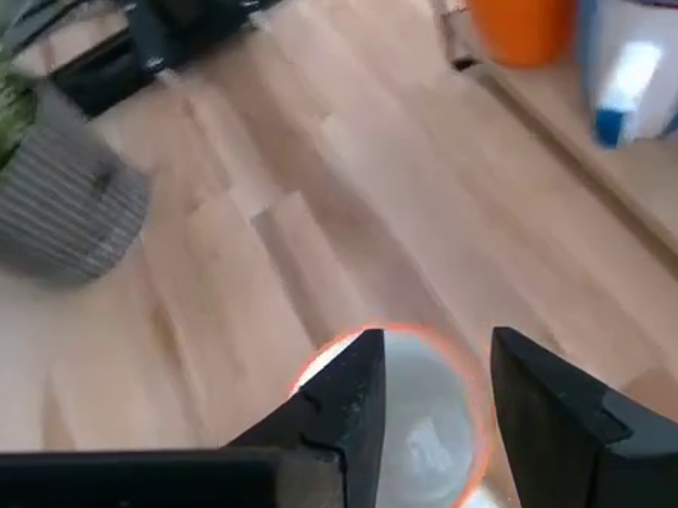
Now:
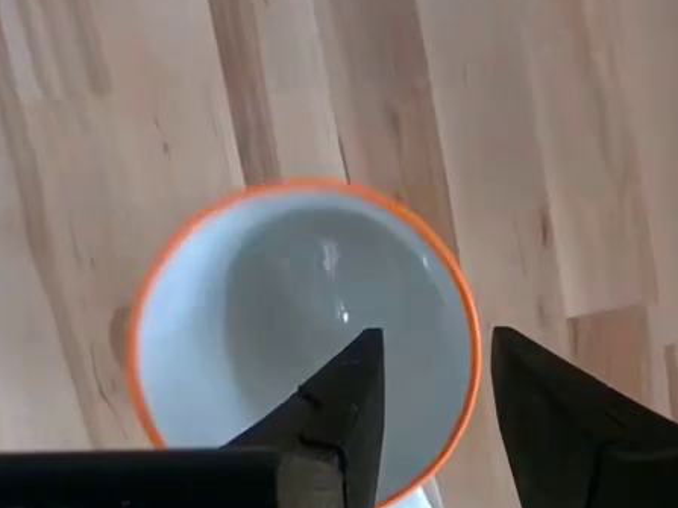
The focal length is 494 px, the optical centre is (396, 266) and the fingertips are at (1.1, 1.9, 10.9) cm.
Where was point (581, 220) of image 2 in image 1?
[573, 323]
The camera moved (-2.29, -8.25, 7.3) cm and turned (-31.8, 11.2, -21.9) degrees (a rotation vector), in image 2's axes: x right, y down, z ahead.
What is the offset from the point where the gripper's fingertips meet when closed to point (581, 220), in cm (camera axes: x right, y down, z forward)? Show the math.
Same point in image 1: (573, 323)
Lens distortion: small
Corrected for the turn = (573, 323) rotated by (31.8, -11.2, 21.9) degrees = (497, 92)
Parallax in y = 92 − 220 = -128 px
Pixels from centre = 92 − 266 = -174 px
Depth = (focal length × move down − pixels from centre × move ahead) ÷ parallax = (494 × (-8.25) − (-174) × 7.3) ÷ (-128) = (-4075.5 − (-1270.2)) ÷ (-128) = -2805.3 ÷ (-128) = 21.9 cm
Right of the camera = (x − centre x) × depth ÷ focal length = (581 − 396) × 21.9 ÷ 494 = 8.2 cm
Down from the camera = (y − centre y) × depth ÷ focal length = (220 − 266) × 21.9 ÷ 494 = -2.0 cm
From the fingertips = (right, down, depth) − fingertips = (8.2, -2.0, 21.9) − (1.1, 1.9, 10.9) = (7.1, -3.9, 11.0) cm
Between the fingers? no
